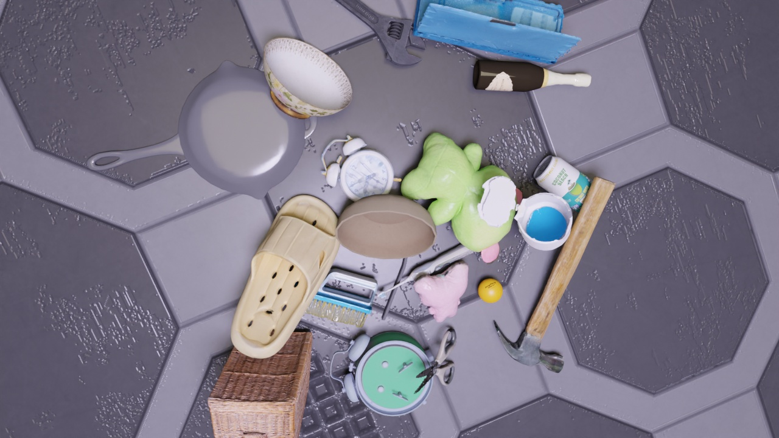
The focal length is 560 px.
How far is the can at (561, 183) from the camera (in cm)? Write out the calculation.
Endpoints: (538, 164), (585, 197)
Actual size ≈ 9.2 cm
Size in pixels = √((585 - 538)² + (197 - 164)²) = 57 px
Depth = focal length × actual size / size in pixels = 560 × 9.2 / 57 = 90.4 cm
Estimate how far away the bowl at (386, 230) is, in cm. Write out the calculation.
Endpoints: (336, 227), (436, 227)
Actual size ≈ 15.2 cm
Size in pixels = 436 - 336 = 100 px
Depth = focal length × actual size / size in pixels = 560 × 15.2 / 100 = 85.1 cm
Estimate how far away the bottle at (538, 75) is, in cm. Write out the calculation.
Endpoints: (472, 75), (591, 82)
Actual size ≈ 18.8 cm
Size in pixels = √((591 - 472)² + (82 - 75)²) = 119 px
Depth = focal length × actual size / size in pixels = 560 × 18.8 / 119 = 88.5 cm
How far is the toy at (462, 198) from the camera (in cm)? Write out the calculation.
Endpoints: (422, 146), (512, 224)
Actual size ≈ 18.5 cm
Size in pixels = √((512 - 422)² + (224 - 146)²) = 119 px
Depth = focal length × actual size / size in pixels = 560 × 18.5 / 119 = 87.1 cm
